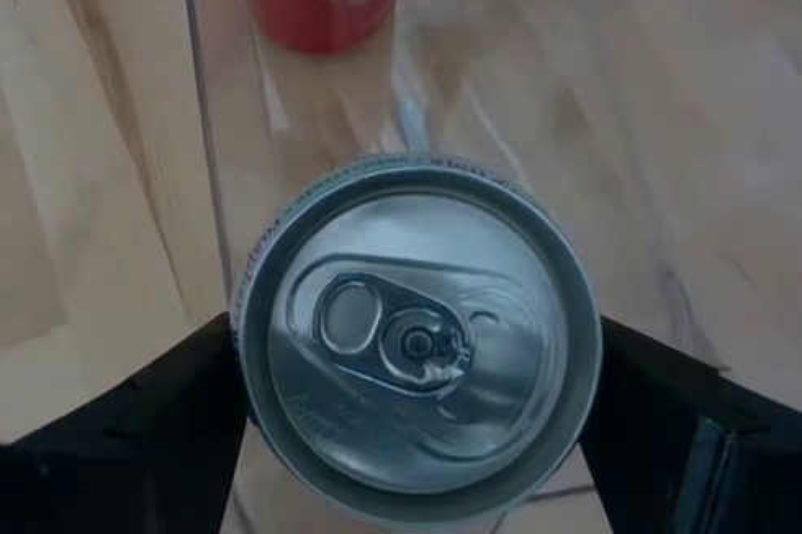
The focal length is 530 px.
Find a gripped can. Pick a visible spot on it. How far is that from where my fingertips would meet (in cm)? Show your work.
Where the fingertips would meet: pixel (391, 336), depth ~ 11.0 cm
Gripped can: pixel (416, 321), depth ~ 8.4 cm
Ahead = object depth - fingertip depth = 8.4 - 11.0 = -2.6 cm
Right of the fingertips ~ 0.2 cm
Down from the fingertips ~ -0.7 cm
Total distance = sqrt(ahead**2 + right**2 + down**2) = sqrt((-2.6)**2 + 0.2**2 + (-0.7)**2) = 2.7 cm
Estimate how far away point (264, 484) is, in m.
0.196
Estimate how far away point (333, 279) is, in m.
0.086
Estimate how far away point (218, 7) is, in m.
0.238
